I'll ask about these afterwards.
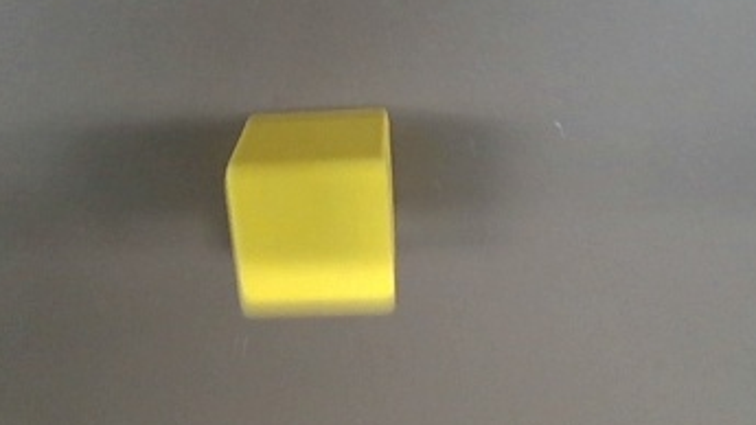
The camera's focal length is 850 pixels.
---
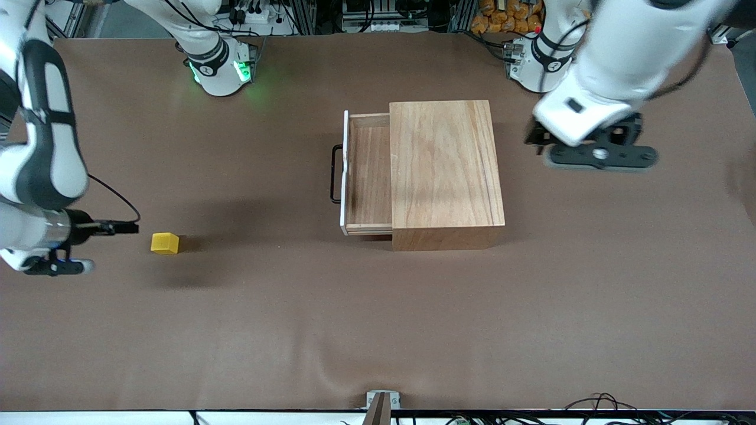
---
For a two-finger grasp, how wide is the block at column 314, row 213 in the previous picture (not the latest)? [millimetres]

52 mm

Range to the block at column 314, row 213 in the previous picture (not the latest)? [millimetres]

267 mm

